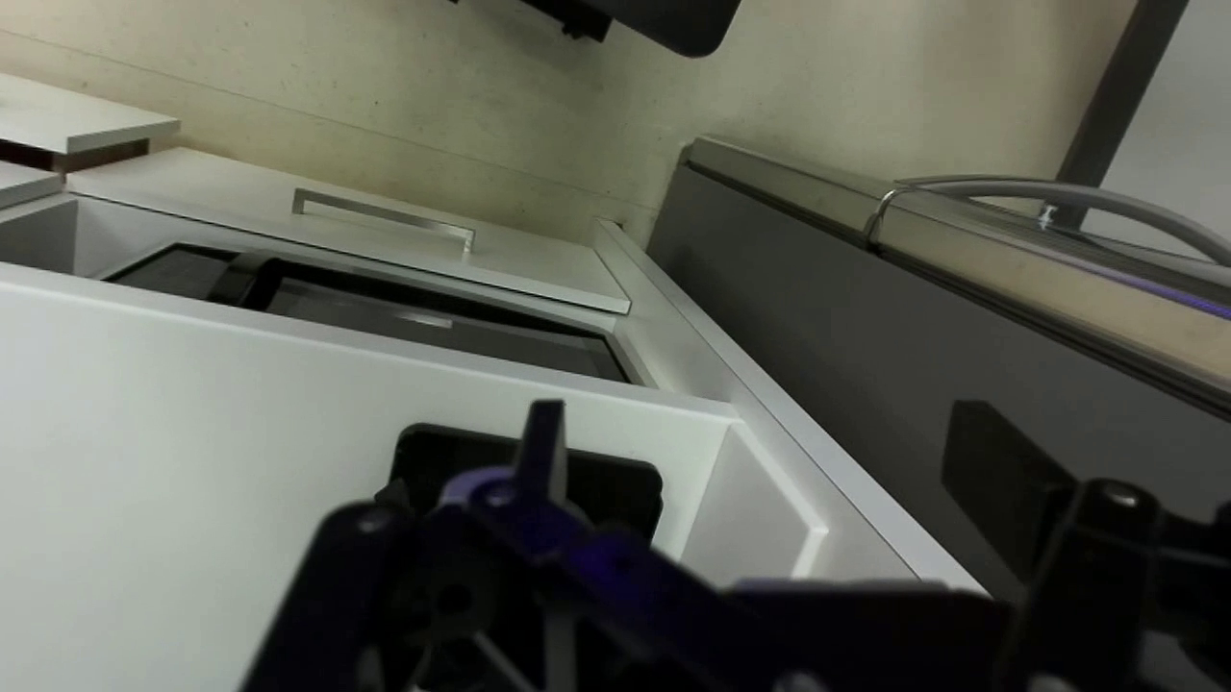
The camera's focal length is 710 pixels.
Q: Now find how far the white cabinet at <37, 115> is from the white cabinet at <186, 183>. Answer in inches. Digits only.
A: 6.8
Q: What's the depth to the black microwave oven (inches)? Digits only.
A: 31.4
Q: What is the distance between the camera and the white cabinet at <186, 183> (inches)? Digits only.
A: 37.4
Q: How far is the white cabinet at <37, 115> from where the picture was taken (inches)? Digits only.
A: 34.8
